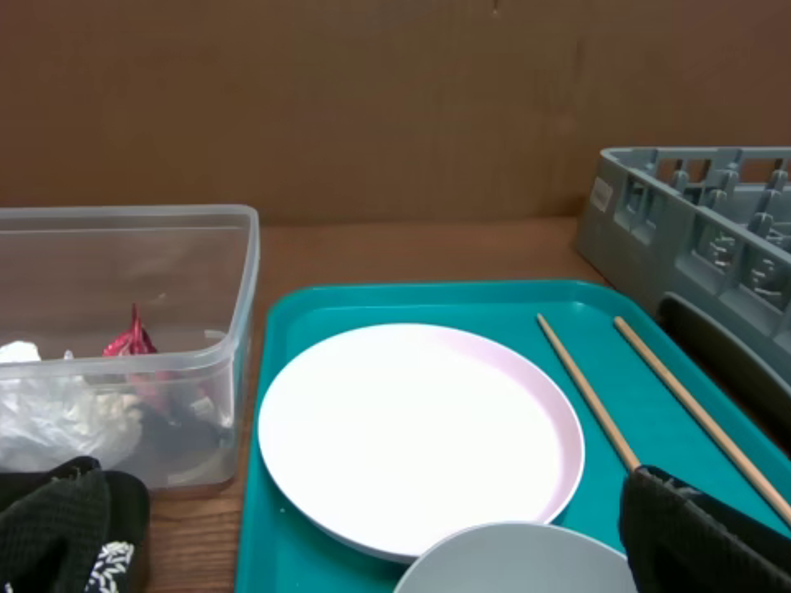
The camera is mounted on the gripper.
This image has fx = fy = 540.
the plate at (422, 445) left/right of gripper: right
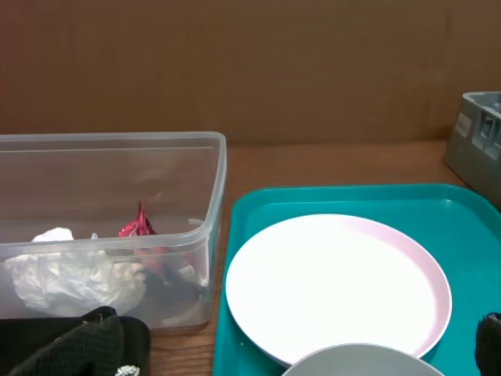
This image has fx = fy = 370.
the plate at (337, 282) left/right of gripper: right
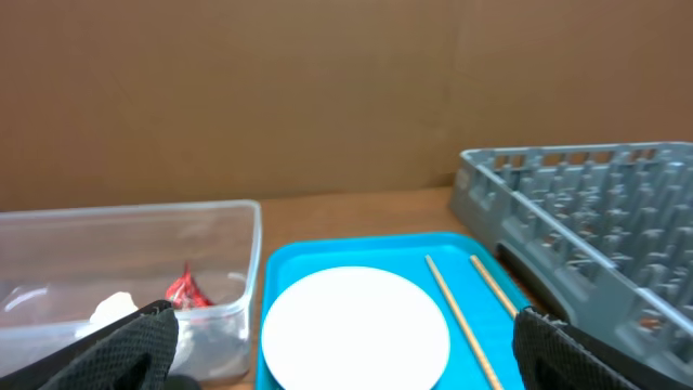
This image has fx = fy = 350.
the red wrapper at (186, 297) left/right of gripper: left
